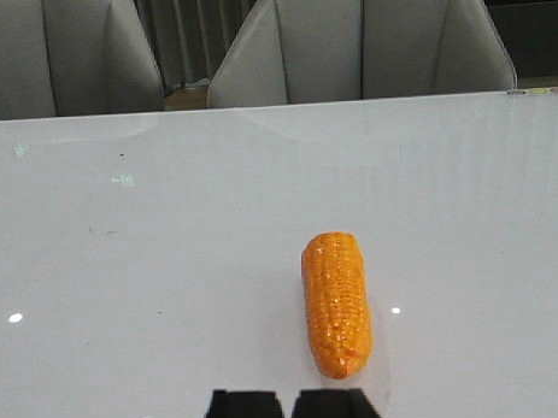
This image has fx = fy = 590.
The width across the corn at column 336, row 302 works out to 0.039 m.
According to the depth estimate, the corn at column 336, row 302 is 0.363 m from the camera.
